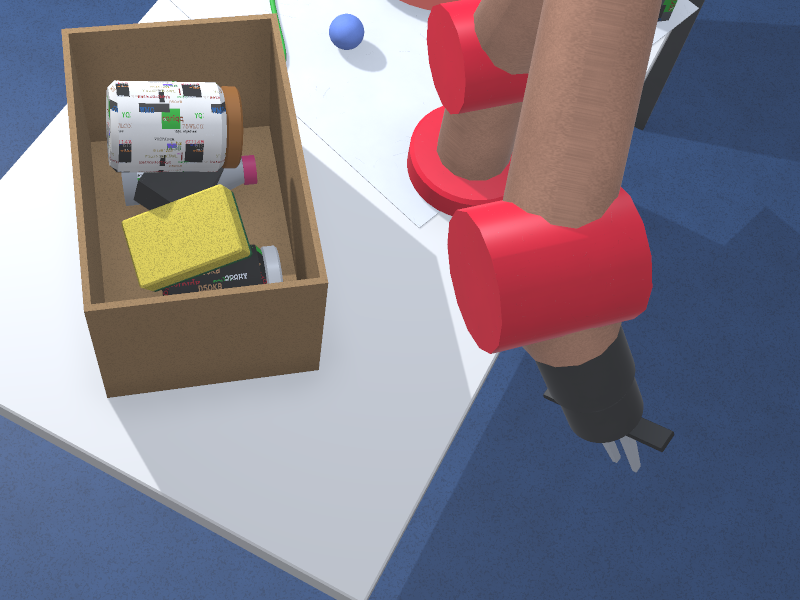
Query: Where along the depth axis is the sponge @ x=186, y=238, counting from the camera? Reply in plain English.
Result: It's 1.026 meters away.
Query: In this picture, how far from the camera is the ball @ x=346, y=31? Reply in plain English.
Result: That's 1.287 meters.
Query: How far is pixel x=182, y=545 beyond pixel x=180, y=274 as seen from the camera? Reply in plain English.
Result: 0.638 meters more distance.
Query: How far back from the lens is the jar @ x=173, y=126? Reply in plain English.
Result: The camera is 1.025 meters from the jar @ x=173, y=126.
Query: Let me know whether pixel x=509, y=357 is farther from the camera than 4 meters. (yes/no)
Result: no
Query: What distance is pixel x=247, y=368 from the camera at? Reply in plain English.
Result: Pixel x=247, y=368 sits about 1.089 meters away.
